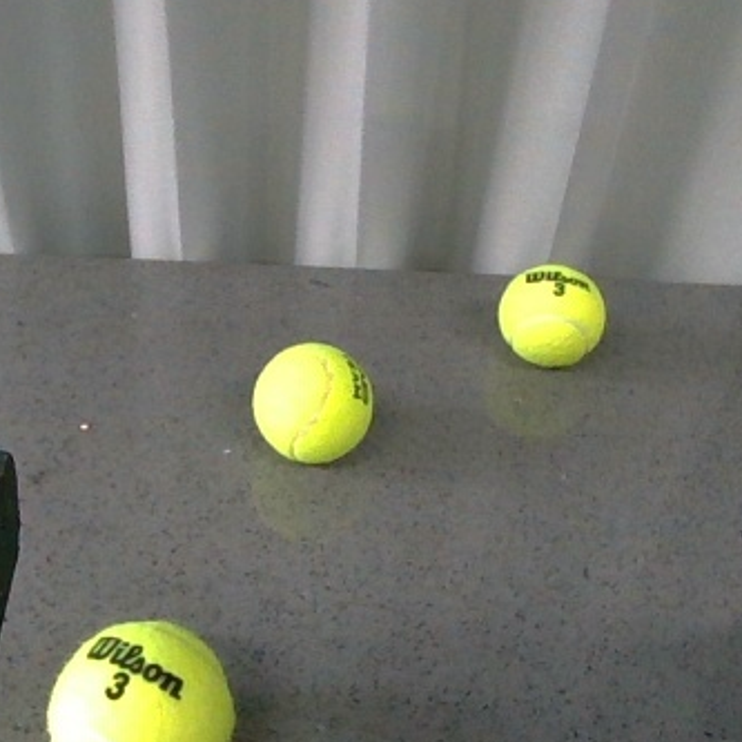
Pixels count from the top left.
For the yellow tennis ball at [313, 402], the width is 6.4 centimeters.
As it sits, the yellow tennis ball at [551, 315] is 5.6 centimeters tall.
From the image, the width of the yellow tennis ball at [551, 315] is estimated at 6.7 centimeters.
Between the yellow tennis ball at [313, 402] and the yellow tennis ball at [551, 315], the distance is 19.4 centimeters.
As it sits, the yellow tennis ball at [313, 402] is 6.5 centimeters tall.
